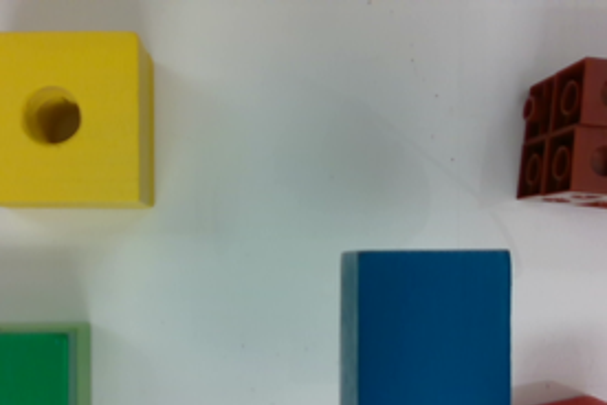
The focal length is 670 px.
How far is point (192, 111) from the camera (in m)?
0.23
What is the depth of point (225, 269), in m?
0.23
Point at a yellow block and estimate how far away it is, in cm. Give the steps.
Position in the image: (60, 102)
Edge pixels: (60, 34), (60, 205)
Size in pixels = 205 - 34 = 171 px
True size ≈ 4.9 cm
Distance = focal length * true size / size in pixels = 670 * 4.9 / 171 = 19.2 cm
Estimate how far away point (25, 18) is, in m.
0.23
